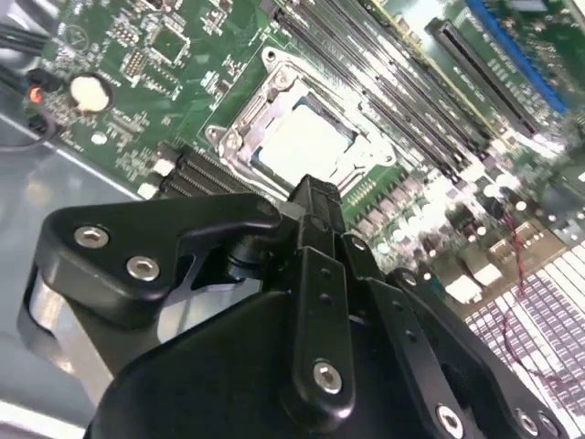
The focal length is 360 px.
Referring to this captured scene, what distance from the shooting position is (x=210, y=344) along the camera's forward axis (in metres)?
0.068

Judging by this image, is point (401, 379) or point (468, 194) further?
point (468, 194)

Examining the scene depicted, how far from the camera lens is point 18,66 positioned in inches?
8.42

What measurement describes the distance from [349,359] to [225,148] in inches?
6.87

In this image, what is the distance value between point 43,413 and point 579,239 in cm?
28.8

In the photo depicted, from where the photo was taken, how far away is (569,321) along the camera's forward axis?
278mm

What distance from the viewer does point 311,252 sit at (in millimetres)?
100

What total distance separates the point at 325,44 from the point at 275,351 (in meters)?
0.171

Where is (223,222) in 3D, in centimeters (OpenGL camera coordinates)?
(-1.9, -0.2, -9.9)

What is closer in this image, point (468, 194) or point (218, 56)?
point (218, 56)

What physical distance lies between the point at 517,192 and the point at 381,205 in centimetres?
9.4

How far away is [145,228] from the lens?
83mm

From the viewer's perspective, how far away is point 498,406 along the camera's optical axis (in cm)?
8.2

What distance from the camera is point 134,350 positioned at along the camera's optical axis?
0.226 feet

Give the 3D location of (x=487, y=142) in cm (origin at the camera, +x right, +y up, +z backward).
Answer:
(12.0, 4.6, -21.9)

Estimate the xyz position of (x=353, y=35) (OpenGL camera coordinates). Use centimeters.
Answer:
(3.3, 9.6, -19.1)

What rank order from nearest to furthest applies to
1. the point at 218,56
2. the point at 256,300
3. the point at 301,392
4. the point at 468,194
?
the point at 301,392, the point at 256,300, the point at 218,56, the point at 468,194

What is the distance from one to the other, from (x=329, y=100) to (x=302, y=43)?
34mm

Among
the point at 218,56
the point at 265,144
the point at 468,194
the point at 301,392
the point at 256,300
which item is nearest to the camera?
the point at 301,392

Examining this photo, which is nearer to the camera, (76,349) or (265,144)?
(76,349)

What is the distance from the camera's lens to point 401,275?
0.396 feet

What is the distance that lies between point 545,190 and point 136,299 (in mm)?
271

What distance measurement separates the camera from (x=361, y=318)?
9.6cm
